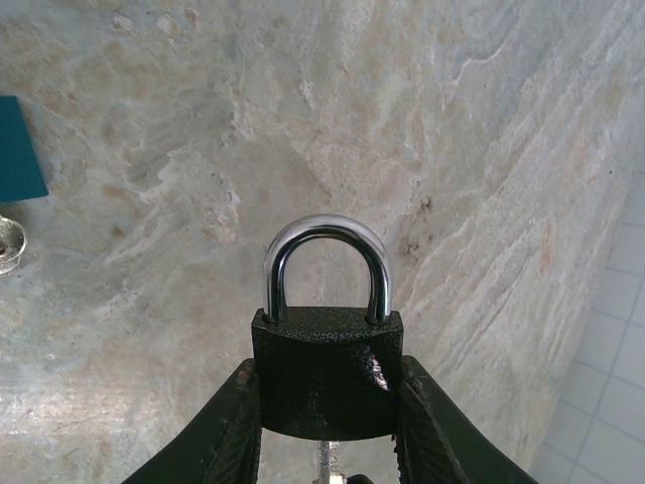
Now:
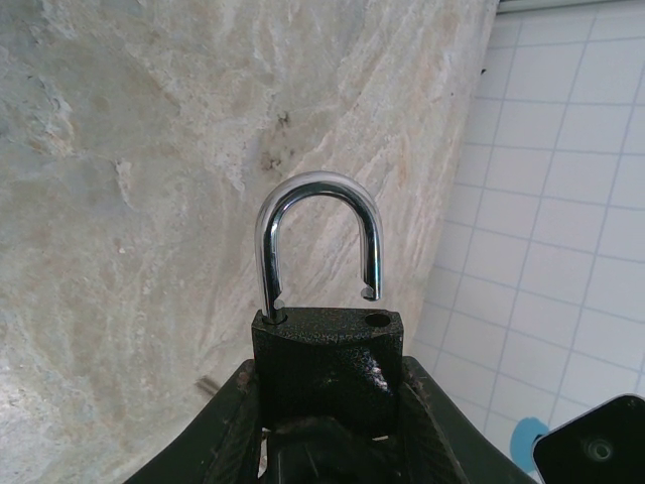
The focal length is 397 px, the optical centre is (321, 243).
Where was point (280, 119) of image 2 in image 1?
[423, 205]
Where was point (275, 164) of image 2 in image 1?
[412, 249]
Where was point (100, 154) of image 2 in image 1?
[256, 240]
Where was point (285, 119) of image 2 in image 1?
[428, 204]
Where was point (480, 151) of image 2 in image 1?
[641, 234]
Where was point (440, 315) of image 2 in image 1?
[578, 420]
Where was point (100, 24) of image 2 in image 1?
[274, 126]
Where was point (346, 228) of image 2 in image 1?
[477, 316]
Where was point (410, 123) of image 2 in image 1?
[559, 205]
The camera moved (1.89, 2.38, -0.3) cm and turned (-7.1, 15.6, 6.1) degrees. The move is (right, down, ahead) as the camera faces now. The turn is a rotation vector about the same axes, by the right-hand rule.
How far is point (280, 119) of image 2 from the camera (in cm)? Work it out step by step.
Same point in image 1: (423, 205)
Lens distortion: small
With the camera's turn undone = (423, 205) rotated by (7.1, -15.6, -6.1) degrees = (307, 151)
Shift in y = 151 - 119 = 32 px
Pixels from centre = 151 - 243 = -92 px
Depth = (focal length * move down - pixels from centre * move ahead) / shift = (397 * 2.38 - (-92) * (-0.3)) / 32 = (944.86 - 27.6) / 32 = 917.26 / 32 = 28.7 cm
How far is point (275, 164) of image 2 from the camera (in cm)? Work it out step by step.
Same point in image 1: (412, 249)
Lens distortion: small
With the camera's turn undone = (412, 249) rotated by (7.1, -15.6, -6.1) degrees = (300, 196)
Shift in y = 196 - 164 = 32 px
Pixels from centre = 196 - 243 = -47 px
Depth = (focal length * move down - pixels from centre * move ahead) / shift = (397 * 2.38 - (-47) * (-0.3)) / 32 = (944.86 - 14.1) / 32 = 930.76 / 32 = 29.1 cm
